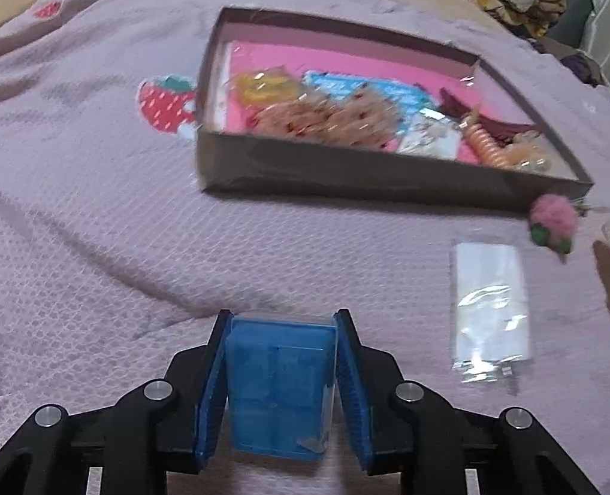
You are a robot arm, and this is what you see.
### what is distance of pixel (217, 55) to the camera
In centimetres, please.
26.8 centimetres

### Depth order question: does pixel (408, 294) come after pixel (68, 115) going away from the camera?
no

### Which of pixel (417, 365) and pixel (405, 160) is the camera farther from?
pixel (405, 160)

